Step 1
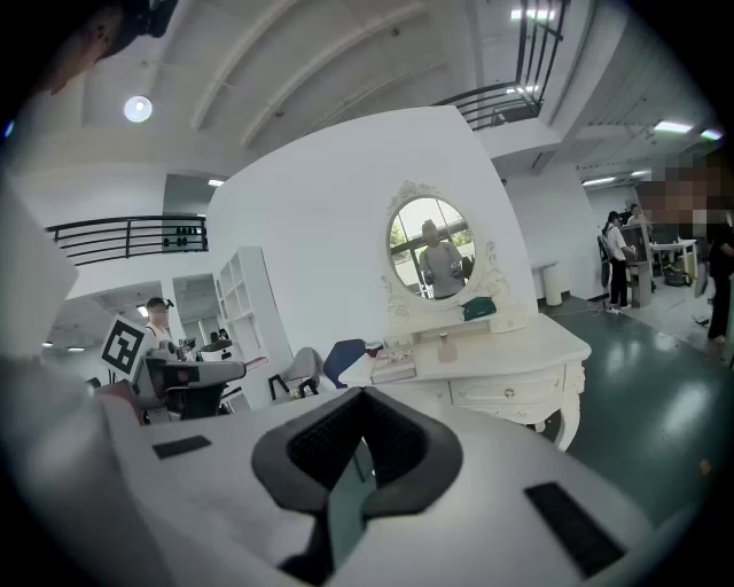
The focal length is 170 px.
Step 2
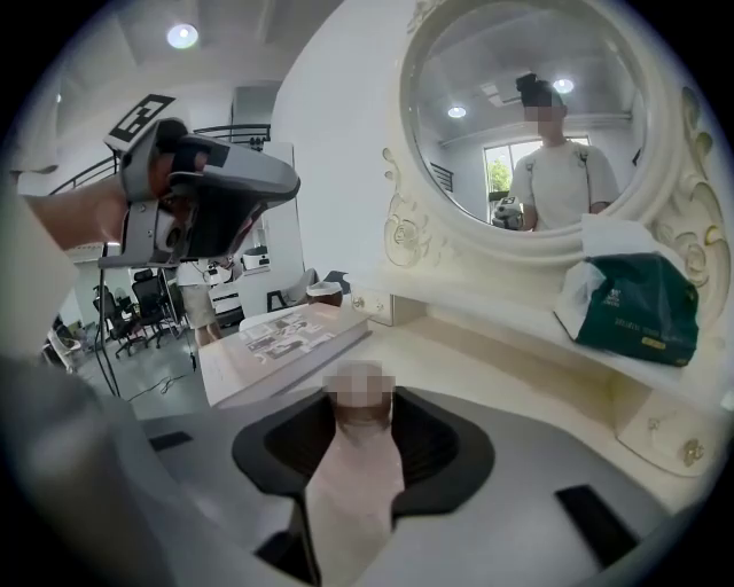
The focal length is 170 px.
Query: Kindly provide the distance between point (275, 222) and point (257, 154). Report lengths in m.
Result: 1.475 m
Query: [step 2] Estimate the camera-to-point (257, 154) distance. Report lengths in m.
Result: 0.094 m
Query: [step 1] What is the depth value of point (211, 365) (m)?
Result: 0.156 m
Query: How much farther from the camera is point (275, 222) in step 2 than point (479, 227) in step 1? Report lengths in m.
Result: 0.569 m
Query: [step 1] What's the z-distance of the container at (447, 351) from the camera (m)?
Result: 0.619 m
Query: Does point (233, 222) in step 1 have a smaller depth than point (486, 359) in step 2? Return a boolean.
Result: false
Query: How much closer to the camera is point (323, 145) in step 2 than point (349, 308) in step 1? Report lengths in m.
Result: 0.515 m
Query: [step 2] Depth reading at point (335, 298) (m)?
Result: 0.439 m
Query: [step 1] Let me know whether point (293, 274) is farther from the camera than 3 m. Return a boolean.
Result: false
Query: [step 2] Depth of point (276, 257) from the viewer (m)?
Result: 1.364 m
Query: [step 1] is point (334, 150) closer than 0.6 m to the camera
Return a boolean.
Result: false
